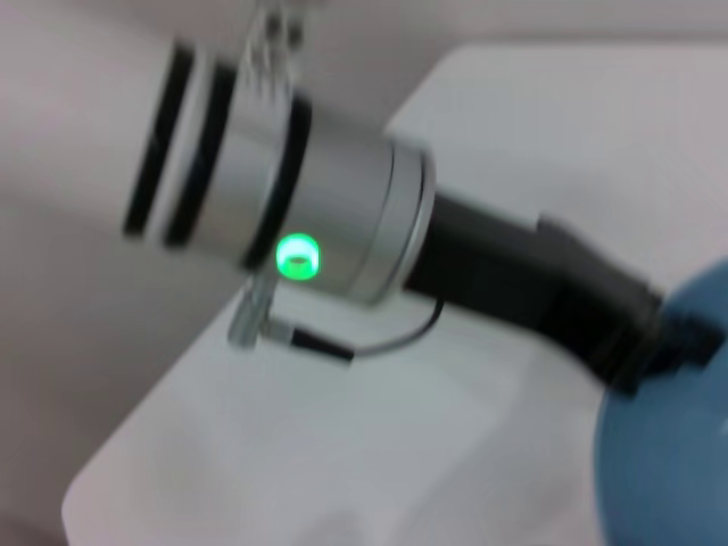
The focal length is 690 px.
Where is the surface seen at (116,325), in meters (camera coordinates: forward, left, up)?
(0.915, 0.337, -0.068)

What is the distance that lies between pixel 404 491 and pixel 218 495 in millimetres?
161

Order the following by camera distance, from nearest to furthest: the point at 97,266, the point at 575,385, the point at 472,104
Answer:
the point at 575,385, the point at 472,104, the point at 97,266

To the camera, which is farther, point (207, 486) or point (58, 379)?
point (58, 379)

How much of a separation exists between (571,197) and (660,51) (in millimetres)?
139

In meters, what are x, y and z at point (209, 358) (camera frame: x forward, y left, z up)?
(0.610, 0.143, -0.074)

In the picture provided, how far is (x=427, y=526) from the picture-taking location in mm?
373

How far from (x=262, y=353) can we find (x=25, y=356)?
1.682ft

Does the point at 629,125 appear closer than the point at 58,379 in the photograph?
Yes

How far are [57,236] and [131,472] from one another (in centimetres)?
37.1

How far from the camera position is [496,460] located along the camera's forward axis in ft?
1.22

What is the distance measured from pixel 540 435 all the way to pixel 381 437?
0.354 feet

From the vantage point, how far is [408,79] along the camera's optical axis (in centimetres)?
81.4

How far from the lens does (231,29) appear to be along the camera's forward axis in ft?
2.77

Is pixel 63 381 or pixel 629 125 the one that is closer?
pixel 629 125

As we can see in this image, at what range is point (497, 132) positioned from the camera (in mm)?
569

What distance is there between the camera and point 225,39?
85.6cm

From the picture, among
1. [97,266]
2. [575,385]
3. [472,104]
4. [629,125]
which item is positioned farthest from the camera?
[97,266]

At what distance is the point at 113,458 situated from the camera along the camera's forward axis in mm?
600

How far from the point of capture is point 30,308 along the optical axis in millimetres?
880

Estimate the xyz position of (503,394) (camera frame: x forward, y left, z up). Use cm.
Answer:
(39.7, -7.6, -6.9)

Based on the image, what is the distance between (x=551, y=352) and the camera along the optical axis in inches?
15.59

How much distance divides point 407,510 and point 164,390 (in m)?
0.31
